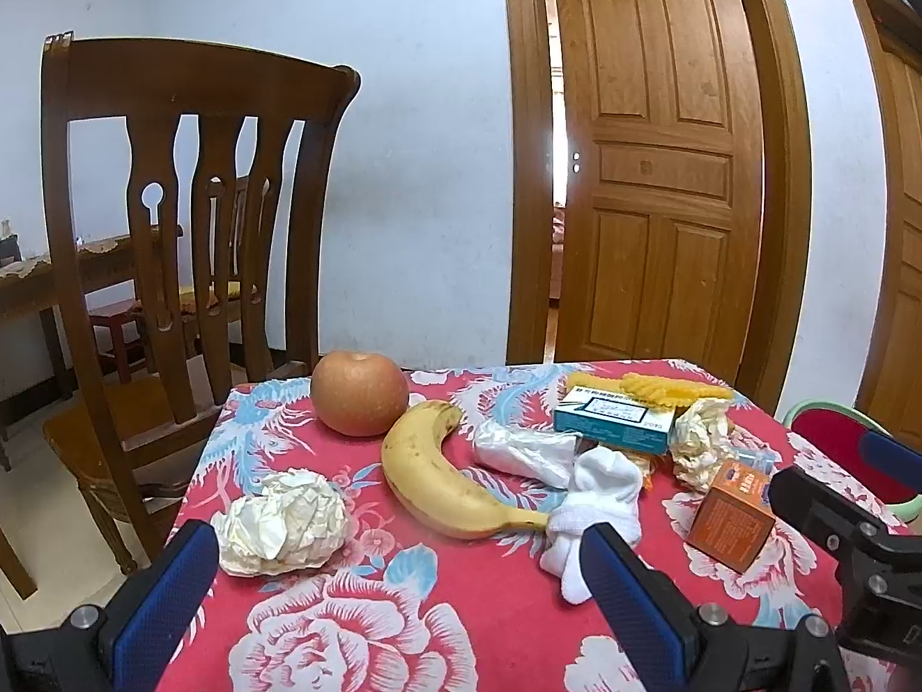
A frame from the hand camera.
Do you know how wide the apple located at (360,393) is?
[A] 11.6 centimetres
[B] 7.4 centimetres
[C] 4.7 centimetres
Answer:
B
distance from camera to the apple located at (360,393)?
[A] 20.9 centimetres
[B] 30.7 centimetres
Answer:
B
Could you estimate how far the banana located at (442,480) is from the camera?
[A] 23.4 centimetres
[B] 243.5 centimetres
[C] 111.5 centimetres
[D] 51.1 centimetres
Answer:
A
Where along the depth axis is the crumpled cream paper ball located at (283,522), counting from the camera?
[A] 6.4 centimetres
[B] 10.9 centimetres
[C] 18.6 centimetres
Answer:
C
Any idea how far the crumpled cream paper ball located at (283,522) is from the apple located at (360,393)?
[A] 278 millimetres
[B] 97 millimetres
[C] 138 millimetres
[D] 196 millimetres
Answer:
C
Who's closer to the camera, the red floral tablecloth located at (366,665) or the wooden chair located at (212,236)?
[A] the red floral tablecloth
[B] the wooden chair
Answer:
A
